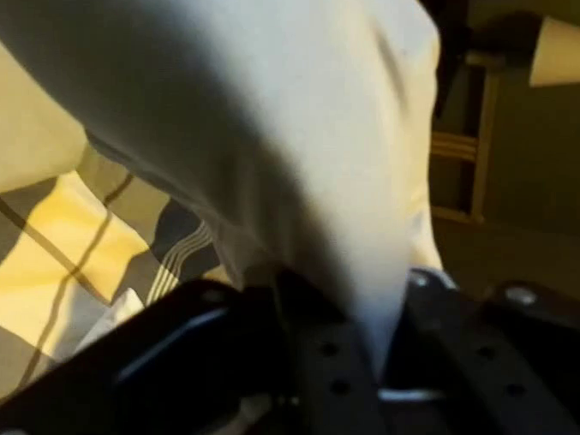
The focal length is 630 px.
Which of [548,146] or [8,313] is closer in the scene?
[8,313]

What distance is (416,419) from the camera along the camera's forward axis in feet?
0.314

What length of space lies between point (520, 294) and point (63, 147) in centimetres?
43.6

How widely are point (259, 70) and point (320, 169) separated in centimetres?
2.2

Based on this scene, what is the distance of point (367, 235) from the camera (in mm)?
121

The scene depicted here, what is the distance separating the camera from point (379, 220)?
0.402ft

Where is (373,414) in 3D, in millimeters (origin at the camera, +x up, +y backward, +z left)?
(-25, -85, -10)

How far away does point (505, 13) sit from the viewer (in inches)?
98.17

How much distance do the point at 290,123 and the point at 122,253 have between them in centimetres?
53.7

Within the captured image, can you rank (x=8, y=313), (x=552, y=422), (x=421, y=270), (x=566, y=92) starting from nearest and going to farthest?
(x=552, y=422), (x=421, y=270), (x=8, y=313), (x=566, y=92)

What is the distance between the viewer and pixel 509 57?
2.541 metres

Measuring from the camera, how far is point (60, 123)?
48.3 cm

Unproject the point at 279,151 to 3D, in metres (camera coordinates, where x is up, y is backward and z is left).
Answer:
(0.012, -0.115, 0.002)

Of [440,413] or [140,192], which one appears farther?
[140,192]

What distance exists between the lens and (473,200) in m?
3.243

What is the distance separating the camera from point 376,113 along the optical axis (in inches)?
4.89

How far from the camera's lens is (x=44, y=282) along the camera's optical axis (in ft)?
1.730

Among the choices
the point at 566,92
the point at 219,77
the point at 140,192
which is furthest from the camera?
the point at 566,92

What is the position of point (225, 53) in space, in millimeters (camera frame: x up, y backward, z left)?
(30, -113, 12)

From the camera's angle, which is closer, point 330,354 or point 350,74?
point 330,354

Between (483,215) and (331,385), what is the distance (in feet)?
11.040

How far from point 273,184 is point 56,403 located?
0.176 feet
